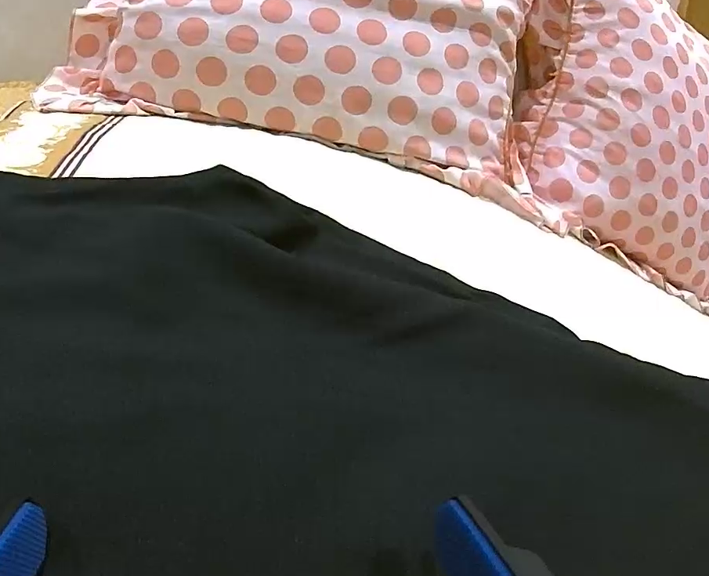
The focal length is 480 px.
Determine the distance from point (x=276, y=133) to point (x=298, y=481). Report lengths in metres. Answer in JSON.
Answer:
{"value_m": 0.366}
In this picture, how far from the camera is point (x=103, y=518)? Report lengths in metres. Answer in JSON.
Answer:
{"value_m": 0.095}
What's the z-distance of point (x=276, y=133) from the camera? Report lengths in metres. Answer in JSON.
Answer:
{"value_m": 0.431}
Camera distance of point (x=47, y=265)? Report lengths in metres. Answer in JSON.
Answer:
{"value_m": 0.159}
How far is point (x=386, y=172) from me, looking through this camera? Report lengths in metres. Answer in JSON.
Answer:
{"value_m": 0.430}
